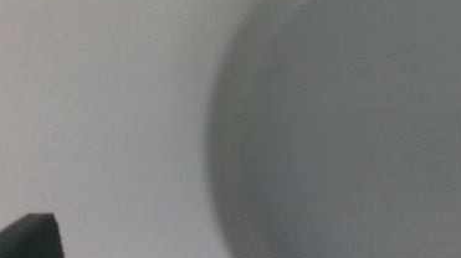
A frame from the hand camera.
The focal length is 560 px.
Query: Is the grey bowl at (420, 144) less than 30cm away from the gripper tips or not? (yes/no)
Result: yes
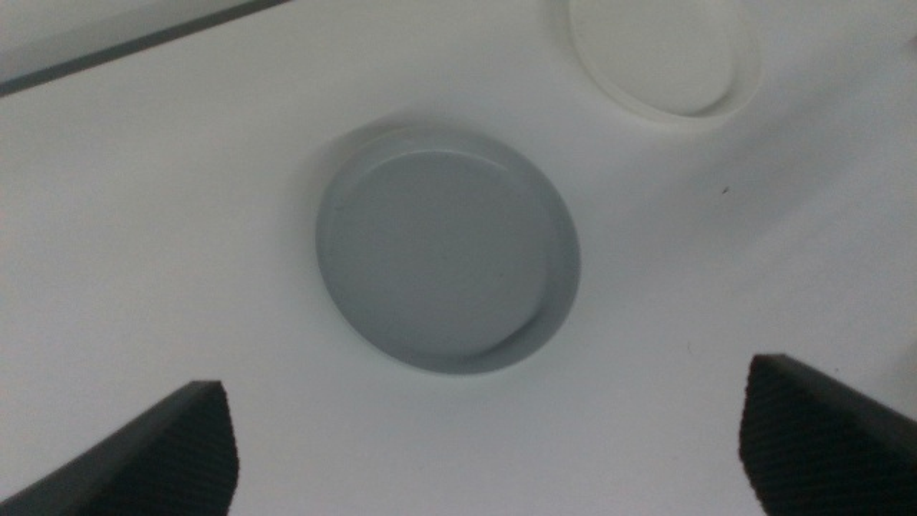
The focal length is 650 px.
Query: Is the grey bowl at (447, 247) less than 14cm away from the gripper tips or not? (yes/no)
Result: no
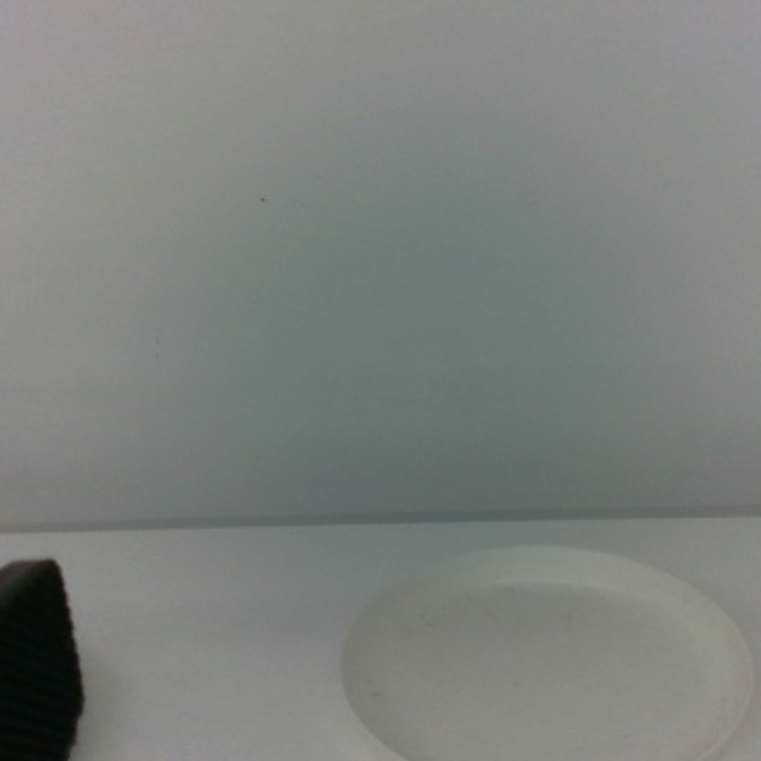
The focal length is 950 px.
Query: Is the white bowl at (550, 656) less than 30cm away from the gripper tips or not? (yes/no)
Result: no
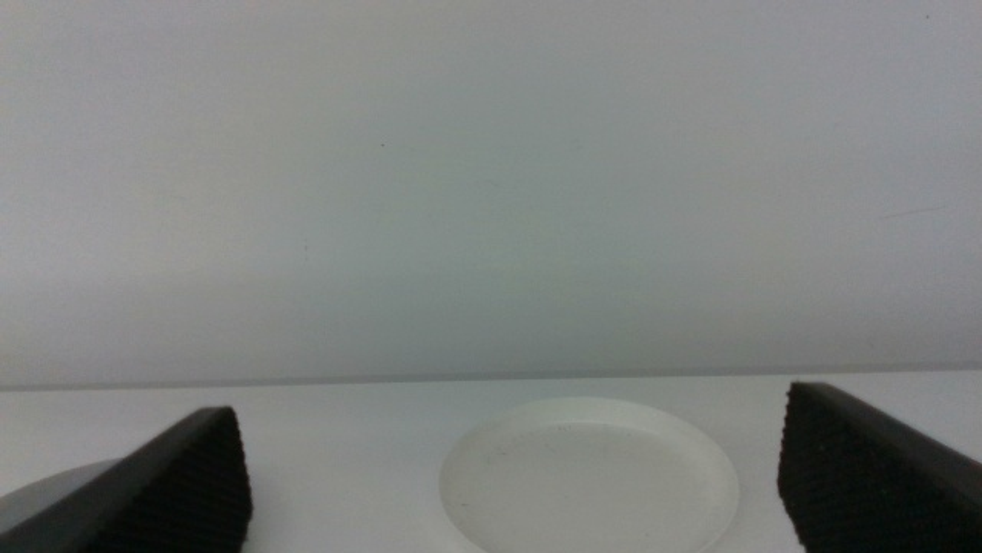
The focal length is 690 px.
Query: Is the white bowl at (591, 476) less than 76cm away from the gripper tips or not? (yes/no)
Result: yes
